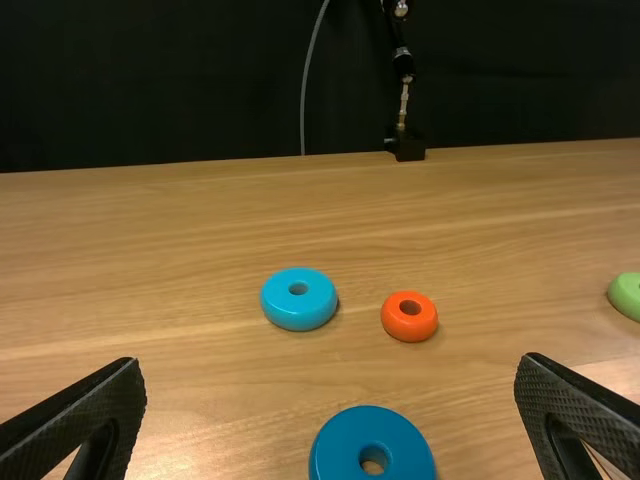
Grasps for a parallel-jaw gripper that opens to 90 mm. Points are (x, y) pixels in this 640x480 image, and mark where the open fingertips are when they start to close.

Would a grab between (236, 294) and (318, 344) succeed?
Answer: No

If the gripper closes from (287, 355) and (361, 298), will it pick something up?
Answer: No

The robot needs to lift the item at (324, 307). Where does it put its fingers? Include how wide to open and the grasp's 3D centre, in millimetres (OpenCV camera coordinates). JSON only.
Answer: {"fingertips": [[249, 306], [349, 303]], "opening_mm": 81, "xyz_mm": [-20, 54, 319]}

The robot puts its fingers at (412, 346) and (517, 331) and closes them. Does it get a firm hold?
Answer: No

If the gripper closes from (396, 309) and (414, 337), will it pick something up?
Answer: No

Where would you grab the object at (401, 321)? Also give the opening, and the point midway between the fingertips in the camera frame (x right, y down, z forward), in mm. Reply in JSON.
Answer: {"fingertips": [[366, 313], [450, 332]], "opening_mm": 65, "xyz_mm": [66, 66, 304]}

